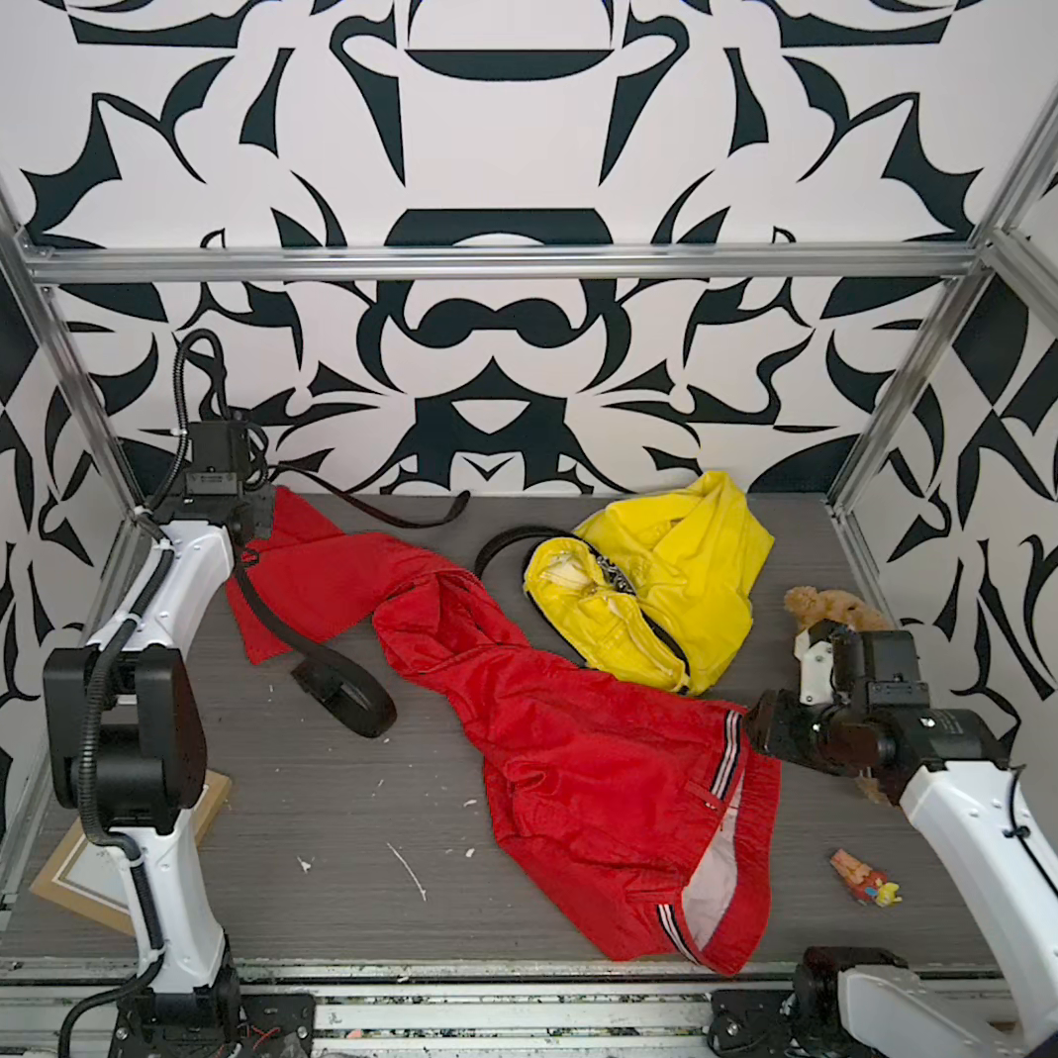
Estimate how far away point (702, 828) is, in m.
0.839
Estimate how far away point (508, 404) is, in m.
1.134
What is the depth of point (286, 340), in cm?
104.6
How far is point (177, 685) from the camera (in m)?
0.530
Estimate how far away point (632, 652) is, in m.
1.033
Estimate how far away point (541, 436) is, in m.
1.175
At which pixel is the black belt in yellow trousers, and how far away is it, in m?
(490, 548), 1.132 m
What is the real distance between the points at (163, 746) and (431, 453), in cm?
76.8
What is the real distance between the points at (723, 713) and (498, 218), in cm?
65.3
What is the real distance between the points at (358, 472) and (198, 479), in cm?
49.3
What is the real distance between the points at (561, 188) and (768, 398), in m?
0.460
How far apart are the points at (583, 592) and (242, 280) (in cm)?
62.5
